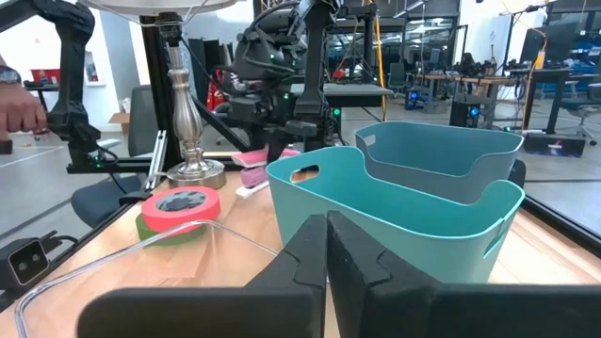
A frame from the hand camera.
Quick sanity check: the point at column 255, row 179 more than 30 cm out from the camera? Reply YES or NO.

YES.

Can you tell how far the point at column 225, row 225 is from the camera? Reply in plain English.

Along the camera's viewing axis, the point at column 225, row 225 is 51 cm out.

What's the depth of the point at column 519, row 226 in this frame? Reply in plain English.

By my estimate, the point at column 519, row 226 is 48 cm from the camera.

